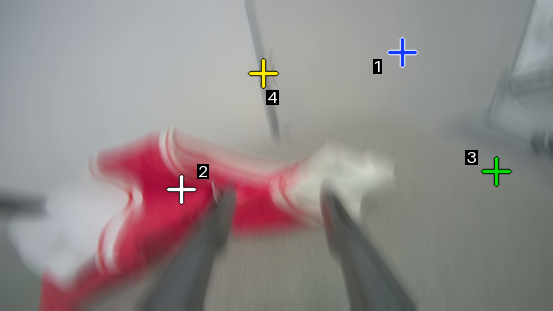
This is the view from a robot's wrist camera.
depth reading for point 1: 0.649m
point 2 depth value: 0.229m
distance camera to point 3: 0.241m
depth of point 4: 0.579m
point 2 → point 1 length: 0.753m
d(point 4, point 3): 0.522m
